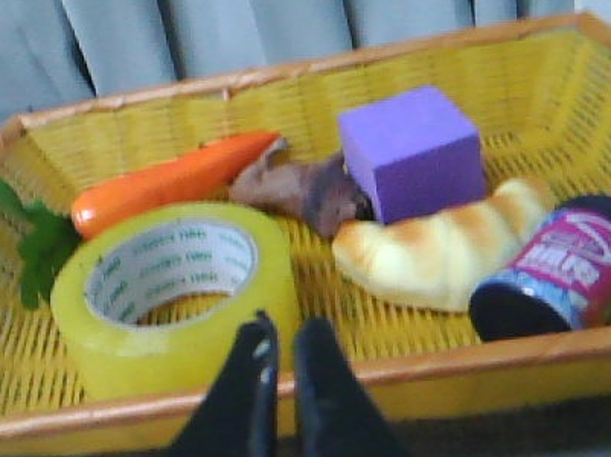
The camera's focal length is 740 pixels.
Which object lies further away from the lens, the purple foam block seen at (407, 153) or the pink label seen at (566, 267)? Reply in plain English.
The purple foam block is further away.
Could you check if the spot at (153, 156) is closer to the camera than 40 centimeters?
No.
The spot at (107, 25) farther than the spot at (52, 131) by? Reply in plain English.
Around 13.2 centimeters deeper.
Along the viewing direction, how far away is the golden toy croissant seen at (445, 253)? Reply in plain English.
It's 34.0 centimeters away.
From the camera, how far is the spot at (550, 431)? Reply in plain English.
Its depth is about 30.6 centimeters.
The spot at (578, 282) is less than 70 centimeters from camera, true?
Yes.
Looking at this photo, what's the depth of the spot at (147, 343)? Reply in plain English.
The camera is 30.0 centimeters from the spot at (147, 343).
